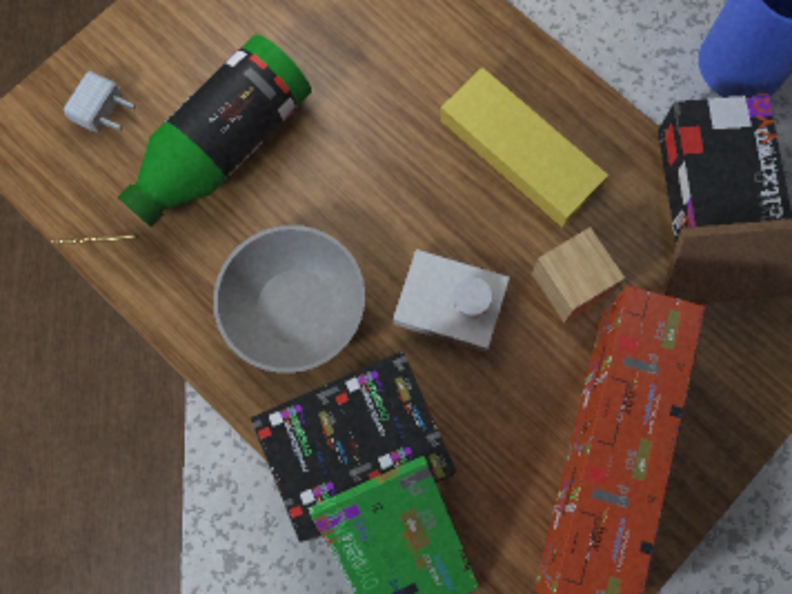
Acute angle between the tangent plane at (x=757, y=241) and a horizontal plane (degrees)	67
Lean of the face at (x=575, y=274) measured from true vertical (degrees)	90
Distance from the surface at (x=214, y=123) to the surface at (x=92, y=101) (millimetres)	110
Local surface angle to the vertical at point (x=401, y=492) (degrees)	43
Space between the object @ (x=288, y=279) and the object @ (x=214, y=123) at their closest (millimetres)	46
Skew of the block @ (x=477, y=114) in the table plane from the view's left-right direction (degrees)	44
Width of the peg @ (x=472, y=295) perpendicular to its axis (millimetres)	27
